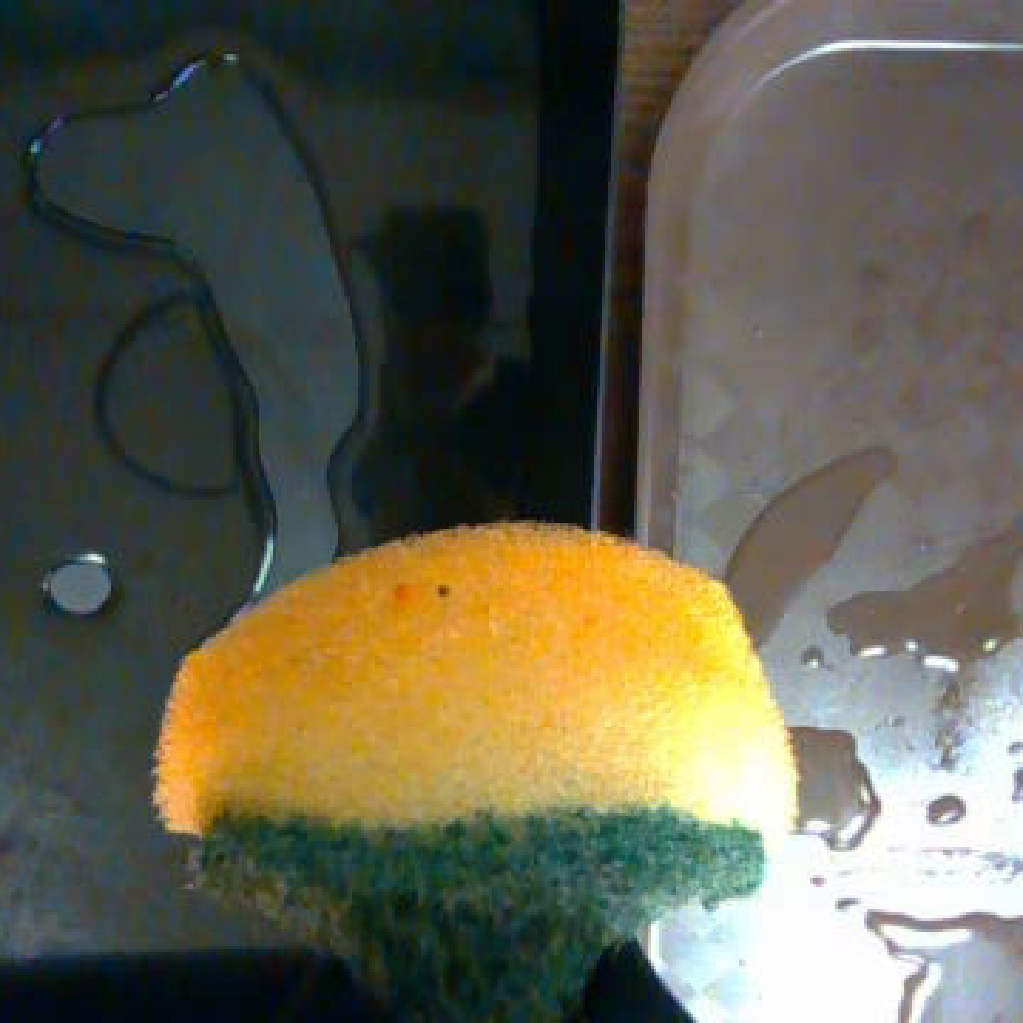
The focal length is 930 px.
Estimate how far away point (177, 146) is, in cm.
18.6
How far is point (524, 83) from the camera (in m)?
0.188
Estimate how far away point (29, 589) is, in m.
0.208
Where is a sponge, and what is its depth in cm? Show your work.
Location: (473, 771)
Edges: (262, 909), (728, 598)
Apparent size = sqrt((728 - 262)^2 + (909 - 598)^2) = 560 px
Physical size: about 4.8 cm
Depth = focal length * physical size / apparent size = 930 * 4.8 / 560 = 8.0 cm
